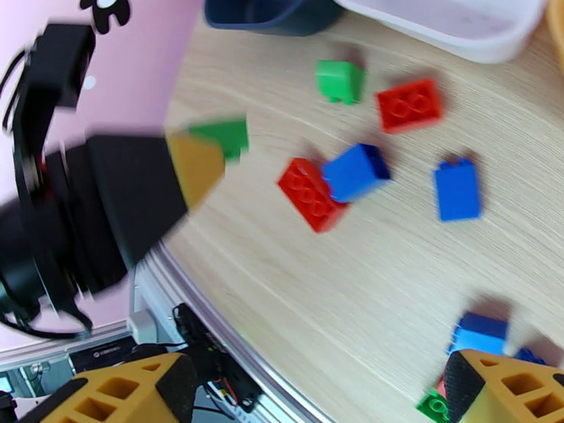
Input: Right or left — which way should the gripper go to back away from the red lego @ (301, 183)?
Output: Right.
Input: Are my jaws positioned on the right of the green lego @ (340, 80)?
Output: No.
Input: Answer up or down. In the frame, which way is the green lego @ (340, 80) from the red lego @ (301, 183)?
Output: Up.
